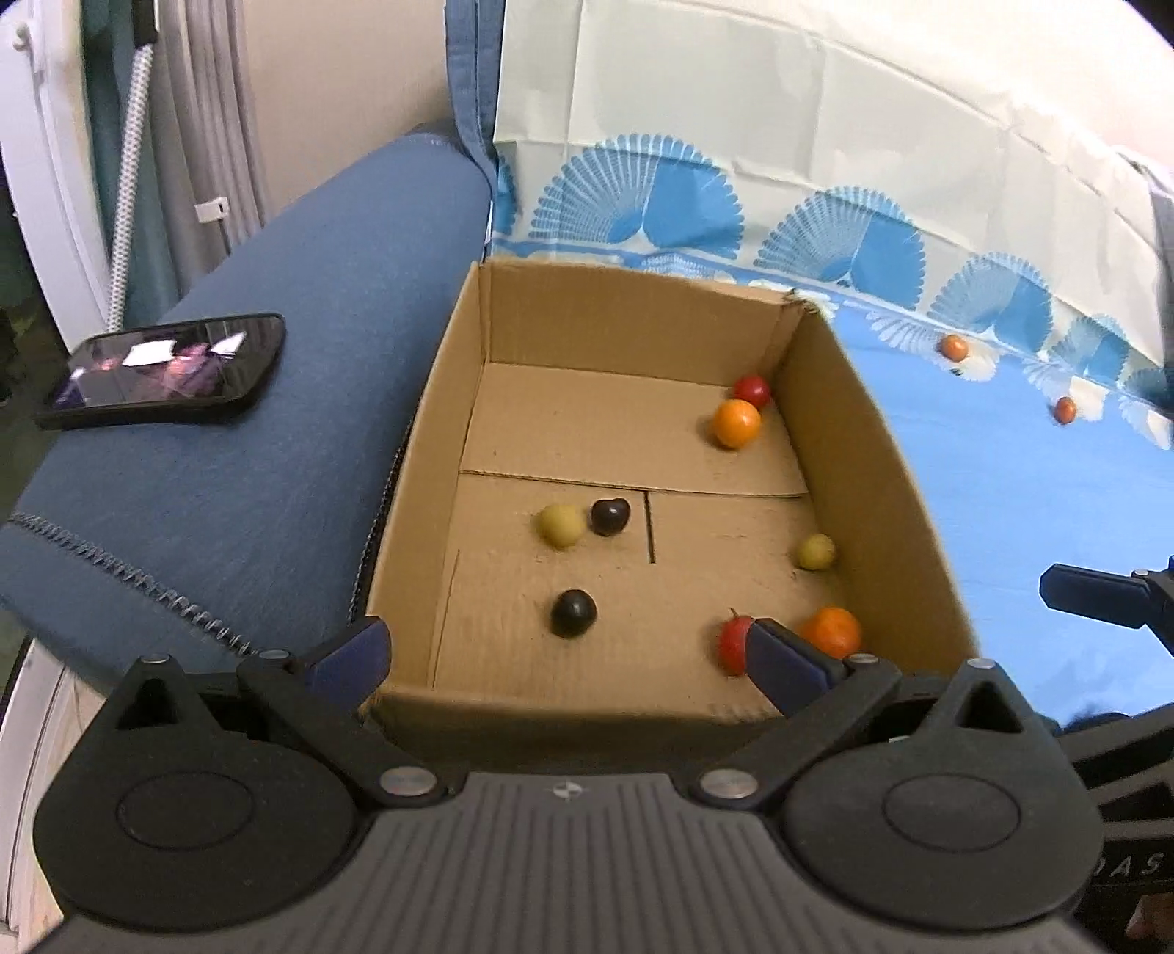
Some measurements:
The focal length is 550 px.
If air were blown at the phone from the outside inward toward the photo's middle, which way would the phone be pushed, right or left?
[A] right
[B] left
A
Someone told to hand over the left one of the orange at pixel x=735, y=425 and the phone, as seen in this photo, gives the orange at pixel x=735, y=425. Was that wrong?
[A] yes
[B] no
A
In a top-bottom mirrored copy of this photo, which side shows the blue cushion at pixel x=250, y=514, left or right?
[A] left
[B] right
A
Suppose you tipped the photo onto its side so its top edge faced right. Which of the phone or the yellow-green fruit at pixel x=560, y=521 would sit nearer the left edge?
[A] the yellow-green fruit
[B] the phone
A
